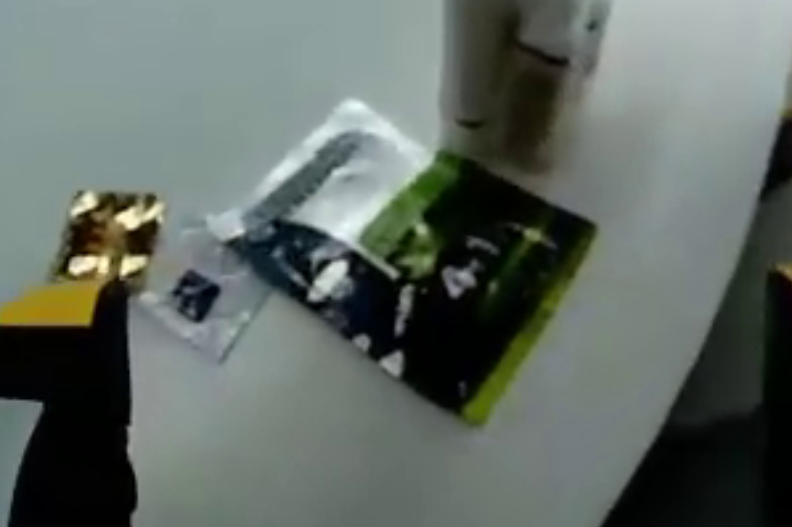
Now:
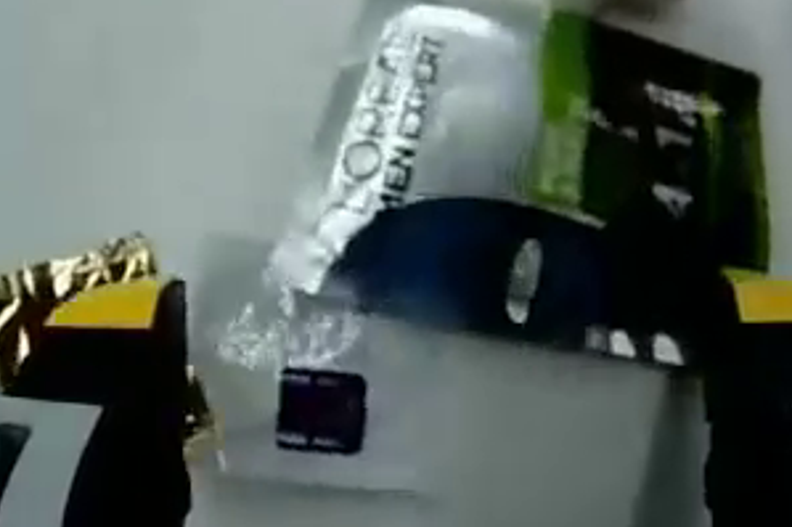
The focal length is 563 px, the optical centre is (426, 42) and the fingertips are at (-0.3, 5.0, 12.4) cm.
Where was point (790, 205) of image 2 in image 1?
[574, 324]
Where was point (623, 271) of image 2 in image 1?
[392, 304]
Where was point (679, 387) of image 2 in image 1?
[393, 385]
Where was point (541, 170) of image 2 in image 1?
[371, 232]
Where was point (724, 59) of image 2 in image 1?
[568, 207]
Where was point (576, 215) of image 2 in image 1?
[379, 263]
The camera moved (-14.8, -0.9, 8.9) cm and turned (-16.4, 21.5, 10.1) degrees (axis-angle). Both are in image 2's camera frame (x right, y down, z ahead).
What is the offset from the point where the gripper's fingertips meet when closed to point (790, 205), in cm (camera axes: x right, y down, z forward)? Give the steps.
In image 1: (574, 324)
Lens distortion: too large to triangulate
Estimated depth: about 17.4 cm
Right of the camera: about 13.8 cm
Down from the camera: about 6.2 cm
From the fingertips = (right, down, depth) - fingertips = (13.8, 6.2, 17.4) - (-0.3, 5.0, 12.4) = (14.1, 1.2, 5.0) cm
Would the fingertips close on that exact spot? no
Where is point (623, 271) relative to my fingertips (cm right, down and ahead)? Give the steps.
In image 1: (392, 304)
Lens distortion: noticeable, but triangulation still works here
With the camera's turn undone = (392, 304) rotated by (16.4, -21.5, -10.1) degrees = (212, 159)
Disparity in x = 212 - 623 = -411 px
Pixels from centre = 212 - 426 = -214 px
Depth = (focal length * move right - pixels from centre * move ahead) / disparity = (563 * (-14.8) - (-214) * 8.9) / (-411) = (-8332.4 - (-1904.6)) / (-411) = -6427.8 / (-411) = 15.6 cm
Right of the camera: about 6.1 cm
Down from the camera: about 7.1 cm
From the fingertips = (right, down, depth) - fingertips = (6.1, 7.1, 15.6) - (-0.3, 5.0, 12.4) = (6.4, 2.1, 3.2) cm
Would the fingertips close on that exact spot? no
